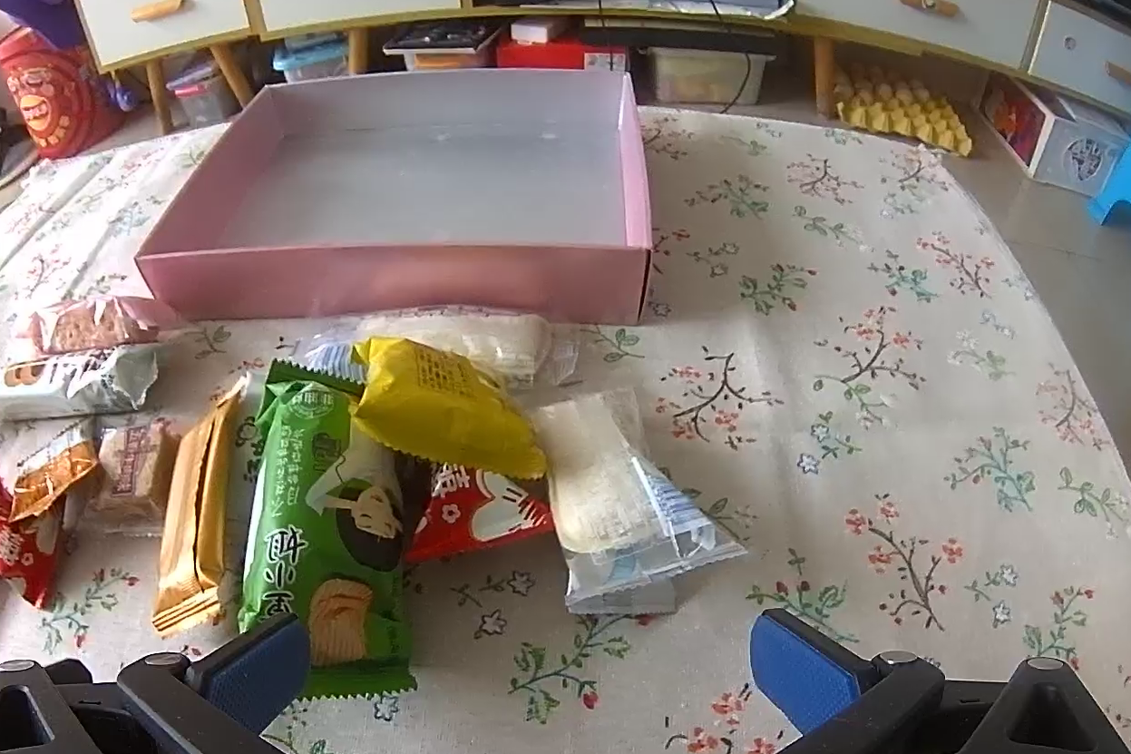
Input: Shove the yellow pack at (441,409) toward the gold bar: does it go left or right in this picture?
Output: Left
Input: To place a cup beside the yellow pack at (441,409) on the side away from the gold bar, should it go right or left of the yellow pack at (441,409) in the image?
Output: Right
